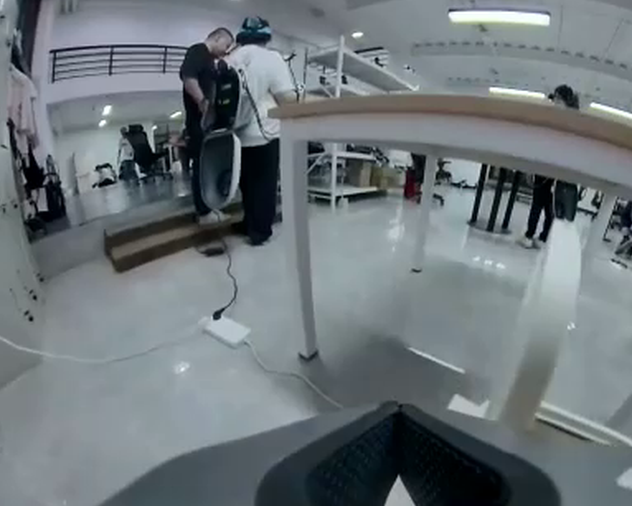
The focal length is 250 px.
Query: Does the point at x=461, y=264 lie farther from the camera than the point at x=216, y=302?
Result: Yep.
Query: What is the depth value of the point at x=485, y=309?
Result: 1.00 m.
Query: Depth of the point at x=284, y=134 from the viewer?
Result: 0.61 m.
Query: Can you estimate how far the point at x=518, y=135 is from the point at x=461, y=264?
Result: 1.46 m.
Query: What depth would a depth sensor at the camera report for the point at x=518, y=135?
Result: 0.26 m.
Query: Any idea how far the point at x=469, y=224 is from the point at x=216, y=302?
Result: 2.61 m.
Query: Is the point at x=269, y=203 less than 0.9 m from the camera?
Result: Nope.
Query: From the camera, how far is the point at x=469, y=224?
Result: 2.48 m.
